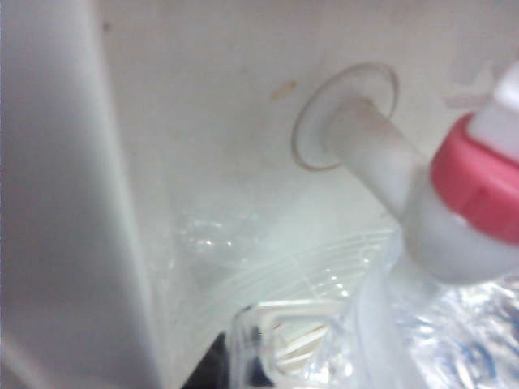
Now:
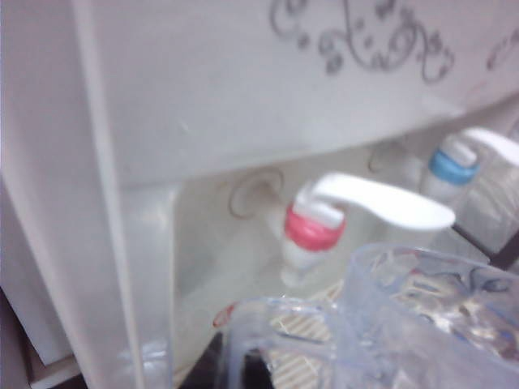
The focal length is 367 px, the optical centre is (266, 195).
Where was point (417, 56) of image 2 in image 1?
out of view
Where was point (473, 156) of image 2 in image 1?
out of view
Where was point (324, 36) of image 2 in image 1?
out of view
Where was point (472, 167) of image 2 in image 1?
out of view
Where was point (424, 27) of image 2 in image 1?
out of view
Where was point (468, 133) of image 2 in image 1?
out of view
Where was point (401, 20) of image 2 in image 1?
out of view
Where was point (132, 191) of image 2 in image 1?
moved
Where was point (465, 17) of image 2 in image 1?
out of view
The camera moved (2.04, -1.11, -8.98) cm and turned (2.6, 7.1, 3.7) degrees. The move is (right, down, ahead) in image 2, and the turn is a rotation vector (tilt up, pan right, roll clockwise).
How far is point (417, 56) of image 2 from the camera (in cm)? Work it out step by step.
In image 1: out of view, so can't triangulate
Depth ≈ 12.0 cm
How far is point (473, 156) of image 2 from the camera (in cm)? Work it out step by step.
In image 1: out of view, so can't triangulate
Depth ≈ 19.2 cm
